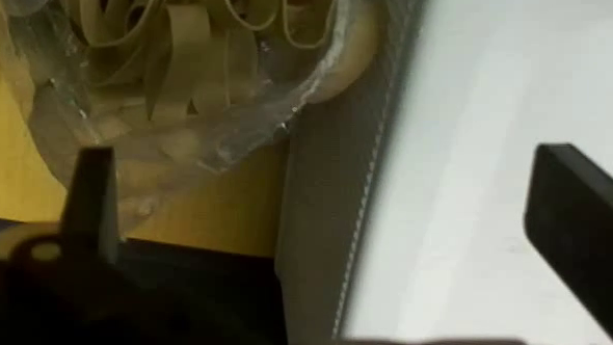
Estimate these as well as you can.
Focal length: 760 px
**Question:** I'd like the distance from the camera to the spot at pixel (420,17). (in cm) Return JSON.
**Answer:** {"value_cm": 22.8}

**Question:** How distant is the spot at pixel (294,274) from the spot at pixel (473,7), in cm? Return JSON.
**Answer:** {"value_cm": 24.0}

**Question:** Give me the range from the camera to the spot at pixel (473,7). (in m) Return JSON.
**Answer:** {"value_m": 0.226}

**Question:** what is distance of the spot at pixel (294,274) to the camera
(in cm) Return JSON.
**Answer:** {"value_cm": 43.5}

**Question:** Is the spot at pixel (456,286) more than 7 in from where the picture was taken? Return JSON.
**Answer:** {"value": true}

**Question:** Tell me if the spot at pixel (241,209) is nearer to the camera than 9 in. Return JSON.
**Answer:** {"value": false}

